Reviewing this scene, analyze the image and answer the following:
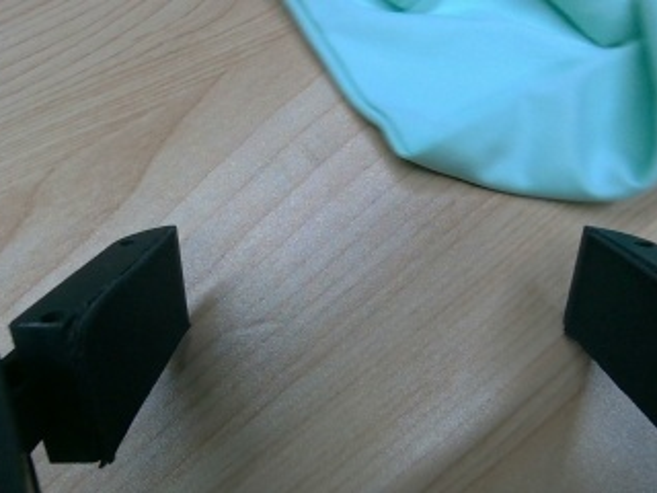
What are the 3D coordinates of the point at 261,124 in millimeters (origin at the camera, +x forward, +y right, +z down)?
(125, -19, -34)

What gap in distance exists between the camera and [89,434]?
2.46 inches

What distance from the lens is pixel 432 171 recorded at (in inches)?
4.58

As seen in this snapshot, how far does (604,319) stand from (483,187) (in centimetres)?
4.6

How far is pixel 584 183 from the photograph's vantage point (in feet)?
0.361

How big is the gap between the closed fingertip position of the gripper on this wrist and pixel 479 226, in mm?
28

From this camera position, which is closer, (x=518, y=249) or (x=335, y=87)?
(x=518, y=249)

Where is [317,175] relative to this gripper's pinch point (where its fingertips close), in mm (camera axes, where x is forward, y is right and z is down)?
(4, -15, -26)

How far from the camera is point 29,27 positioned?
0.147 m

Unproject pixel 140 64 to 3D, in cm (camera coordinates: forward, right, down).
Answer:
(13.7, -5.8, -5.6)

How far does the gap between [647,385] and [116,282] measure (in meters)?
0.086

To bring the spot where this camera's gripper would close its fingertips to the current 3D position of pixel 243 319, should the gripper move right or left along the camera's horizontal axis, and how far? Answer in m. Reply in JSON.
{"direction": "left", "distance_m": 0.031}

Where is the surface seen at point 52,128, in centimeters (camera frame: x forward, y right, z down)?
(12.7, -7.8, -3.4)

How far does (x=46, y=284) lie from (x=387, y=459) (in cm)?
8.7

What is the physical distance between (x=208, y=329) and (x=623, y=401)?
8.9 cm

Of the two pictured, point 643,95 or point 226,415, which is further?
point 643,95

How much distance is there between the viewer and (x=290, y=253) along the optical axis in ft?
0.353

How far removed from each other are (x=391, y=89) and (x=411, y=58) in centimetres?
1.4

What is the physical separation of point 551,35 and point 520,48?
11 millimetres

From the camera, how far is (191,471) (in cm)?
8.8

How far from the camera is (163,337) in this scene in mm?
81

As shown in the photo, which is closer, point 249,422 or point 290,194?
point 249,422

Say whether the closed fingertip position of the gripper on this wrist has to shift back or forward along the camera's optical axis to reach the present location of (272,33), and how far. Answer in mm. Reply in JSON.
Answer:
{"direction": "forward", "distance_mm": 28}

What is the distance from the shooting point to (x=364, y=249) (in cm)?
10.7

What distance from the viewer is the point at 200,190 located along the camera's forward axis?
11.7cm
